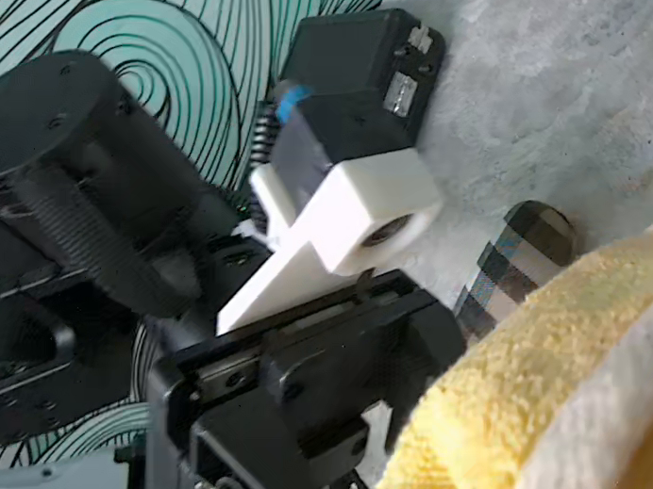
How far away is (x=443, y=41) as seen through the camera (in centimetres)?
59.8

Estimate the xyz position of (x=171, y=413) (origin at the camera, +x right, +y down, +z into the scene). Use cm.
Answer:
(-4.3, 4.7, 23.0)

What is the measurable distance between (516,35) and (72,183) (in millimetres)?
378

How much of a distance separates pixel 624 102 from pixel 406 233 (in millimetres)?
266

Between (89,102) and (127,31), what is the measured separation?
1.649ft

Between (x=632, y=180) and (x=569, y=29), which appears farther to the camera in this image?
(x=569, y=29)

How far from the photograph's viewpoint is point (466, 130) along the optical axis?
0.54 m

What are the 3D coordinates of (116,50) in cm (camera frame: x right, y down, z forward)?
(-19.7, -18.6, 72.4)

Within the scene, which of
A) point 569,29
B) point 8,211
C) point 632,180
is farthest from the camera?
point 569,29

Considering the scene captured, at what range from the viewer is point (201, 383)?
236 millimetres

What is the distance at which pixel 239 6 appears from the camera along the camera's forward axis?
74.7 centimetres

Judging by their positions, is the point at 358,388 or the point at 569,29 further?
the point at 569,29

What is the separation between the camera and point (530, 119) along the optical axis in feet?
1.54

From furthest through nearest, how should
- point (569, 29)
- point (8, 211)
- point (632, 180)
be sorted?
point (569, 29) → point (632, 180) → point (8, 211)

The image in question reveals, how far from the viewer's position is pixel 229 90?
2.535 feet

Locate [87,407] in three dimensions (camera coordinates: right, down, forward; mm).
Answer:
(-93, 63, 330)

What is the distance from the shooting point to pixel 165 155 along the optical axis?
0.28 metres

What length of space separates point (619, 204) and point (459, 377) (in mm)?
332

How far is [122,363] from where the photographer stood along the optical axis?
0.33m

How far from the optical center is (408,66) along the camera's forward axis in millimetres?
588

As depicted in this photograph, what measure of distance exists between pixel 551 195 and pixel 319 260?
259 mm

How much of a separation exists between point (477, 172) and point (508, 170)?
0.119ft
